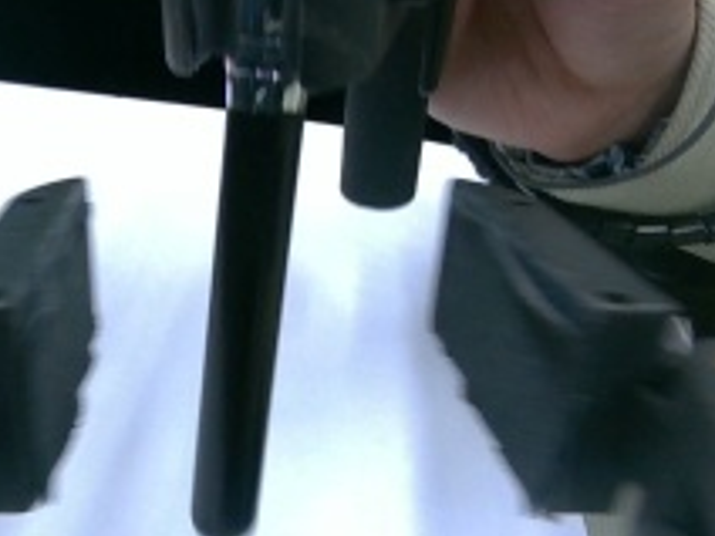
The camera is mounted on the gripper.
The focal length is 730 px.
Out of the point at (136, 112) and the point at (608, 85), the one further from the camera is the point at (136, 112).
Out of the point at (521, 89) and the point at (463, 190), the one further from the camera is the point at (521, 89).
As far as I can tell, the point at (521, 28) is 0.23 metres from the camera.
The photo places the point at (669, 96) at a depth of 0.26 metres.
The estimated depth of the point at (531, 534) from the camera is 0.24 metres.
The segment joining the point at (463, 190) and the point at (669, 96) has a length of 0.17 metres.
